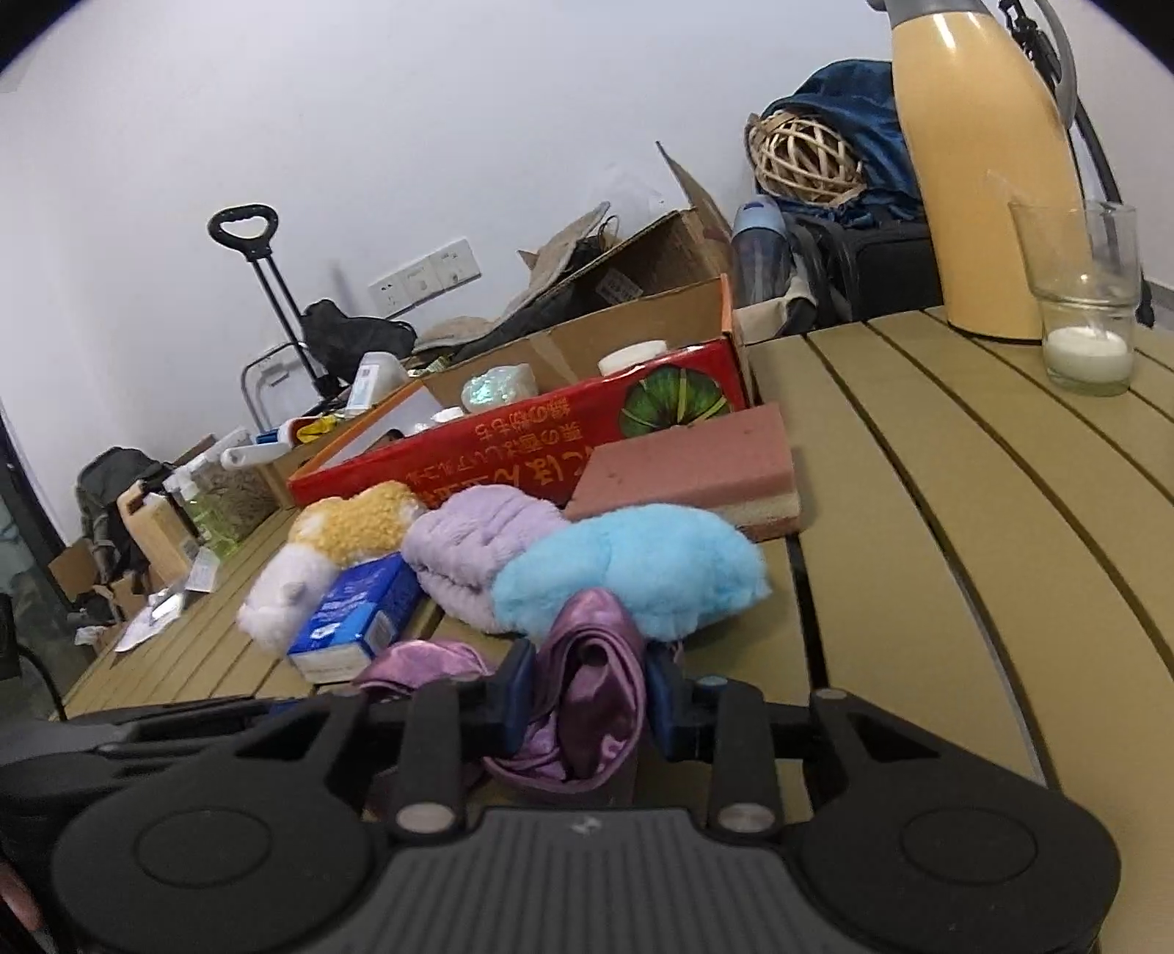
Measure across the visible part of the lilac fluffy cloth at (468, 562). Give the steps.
Actual size ~ 6.8 cm
Edge pixels: (443, 608), (510, 486)
Size in the image = sqrt((510 - 443)**2 + (608 - 486)**2) = 139 px
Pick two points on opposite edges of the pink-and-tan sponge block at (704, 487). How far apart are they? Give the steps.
Actual size ~ 9.5 cm
Edge pixels: (572, 520), (793, 465)
Size in the image = sqrt((793 - 572)**2 + (520 - 465)**2) = 228 px
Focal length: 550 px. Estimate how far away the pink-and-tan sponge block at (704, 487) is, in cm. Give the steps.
Distance = focal length * actual size / size in the image = 550 * 9.5 / 228 = 22.9 cm
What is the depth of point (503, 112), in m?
0.83
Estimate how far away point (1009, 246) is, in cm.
24.7
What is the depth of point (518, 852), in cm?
5.0
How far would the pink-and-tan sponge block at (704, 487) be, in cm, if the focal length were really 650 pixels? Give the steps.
Distance = focal length * actual size / size in the image = 650 * 9.5 / 228 = 27.1 cm
